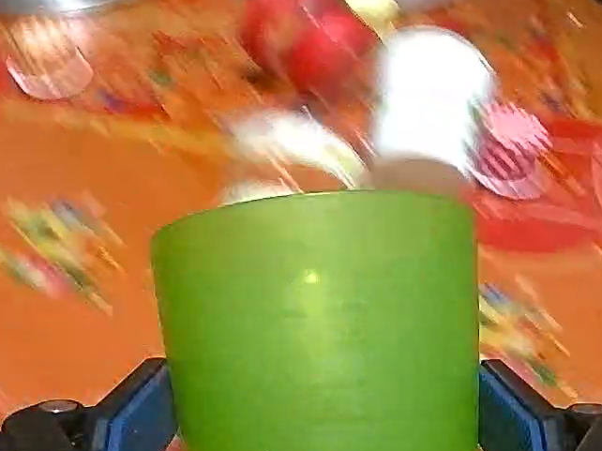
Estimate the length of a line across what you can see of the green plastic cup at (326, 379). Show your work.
Real size ≈ 5.8 cm
Endpoints: (173, 383), (475, 376)
Size in the image = √((475 - 173)² + (383 - 376)²) = 302 px
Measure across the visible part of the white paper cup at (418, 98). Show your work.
Real size ≈ 5.9 cm
Endpoints: (376, 93), (485, 106)
Size in the image = √((485 - 376)² + (106 - 93)²) = 110 px
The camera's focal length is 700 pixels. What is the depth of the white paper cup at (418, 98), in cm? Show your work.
Distance = focal length · real size / size in the image = 700 · 5.9 / 110 = 37.5 cm
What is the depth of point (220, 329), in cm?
12.2
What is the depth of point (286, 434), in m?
0.12
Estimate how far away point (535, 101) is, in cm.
47.8
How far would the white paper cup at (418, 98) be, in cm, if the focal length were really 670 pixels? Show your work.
Distance = focal length · real size / size in the image = 670 · 5.9 / 110 = 35.9 cm
